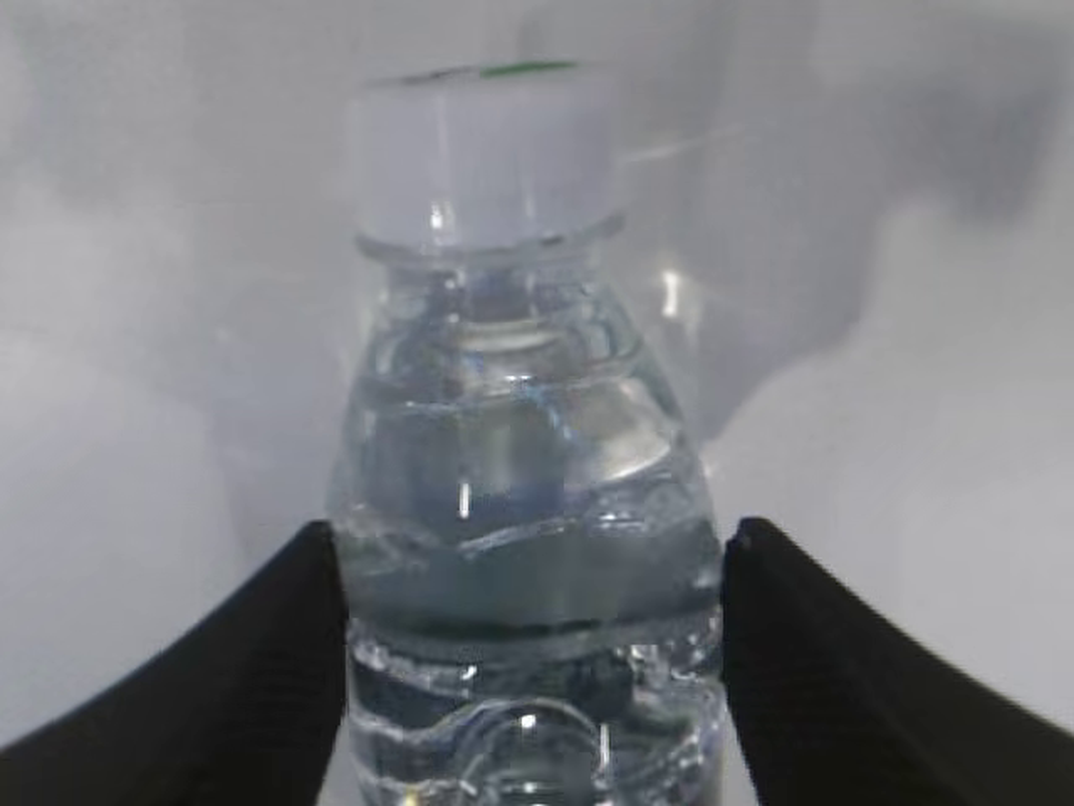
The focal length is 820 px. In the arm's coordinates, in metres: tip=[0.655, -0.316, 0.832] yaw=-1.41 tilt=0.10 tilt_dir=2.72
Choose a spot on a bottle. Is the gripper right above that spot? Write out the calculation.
Bottle: at (527, 544)
Where the gripper would land: (533, 544)
Error right in the image ≈ -0.001 m
Error up in the image ≈ 0.001 m
Image right, in the arm's axes = (cos(yaw), sin(yaw)) = (cos(-1.41), sin(-1.41)) = (0.160, -0.987)
Image up, in the arm's axes = (-sin(yaw), cos(yaw)) = (0.987, 0.160)
Move = error right × image right + error up × image up = -0.001 × (0.160, -0.987) + 0.001 × (0.987, 0.160) = (0.001, 0.001) m
New position = tip + move = (0.655, -0.316) + (0.001, 0.001) = (0.656, -0.315) m
Length of the move = √(0.001² + 0.001²) = 0.001 m
Lined up (within 0.02 m)? 0.001 < 0.02, so yes
